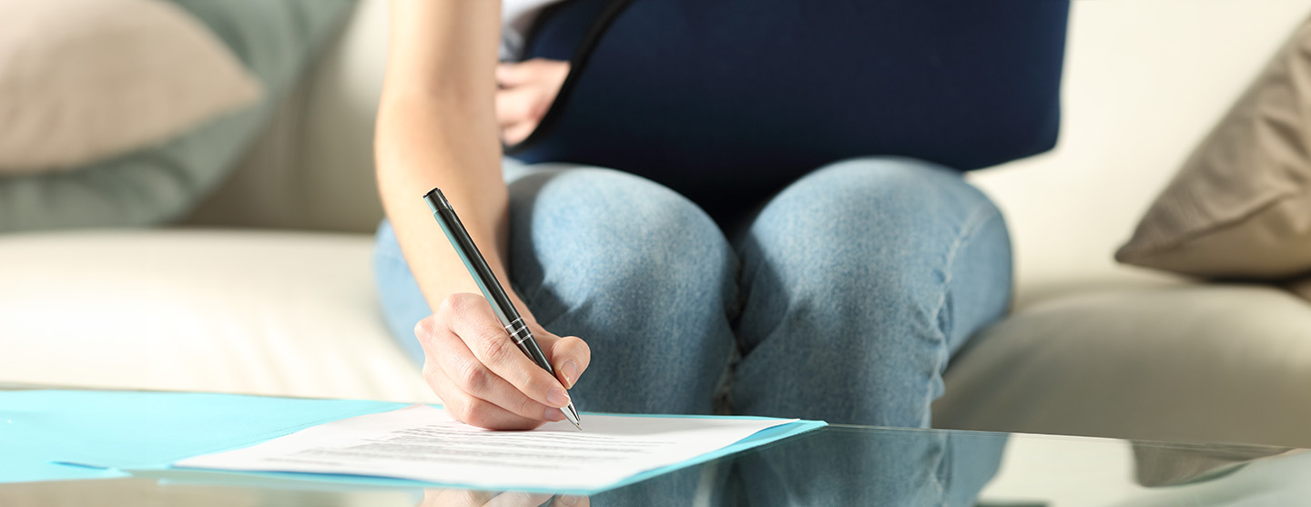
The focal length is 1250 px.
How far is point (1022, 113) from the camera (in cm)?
94.2
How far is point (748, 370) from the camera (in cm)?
76.4
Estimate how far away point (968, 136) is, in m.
0.958
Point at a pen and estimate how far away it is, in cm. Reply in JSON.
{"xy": [492, 288], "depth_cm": 62.9}
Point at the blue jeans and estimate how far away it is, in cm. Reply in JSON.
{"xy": [753, 288], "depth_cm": 77.9}
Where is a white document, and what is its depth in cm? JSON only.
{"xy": [489, 452], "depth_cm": 55.5}
